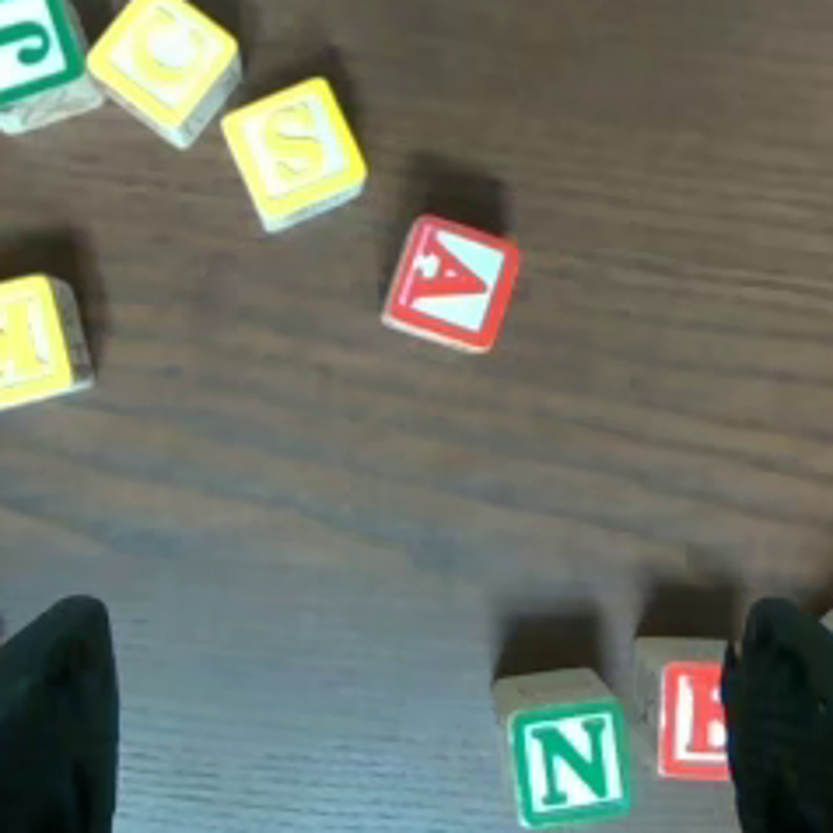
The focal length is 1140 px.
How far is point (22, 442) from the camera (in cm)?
31.4
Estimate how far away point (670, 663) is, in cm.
29.8
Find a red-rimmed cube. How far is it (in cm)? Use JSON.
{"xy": [449, 281], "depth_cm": 29.8}
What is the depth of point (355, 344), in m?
0.324
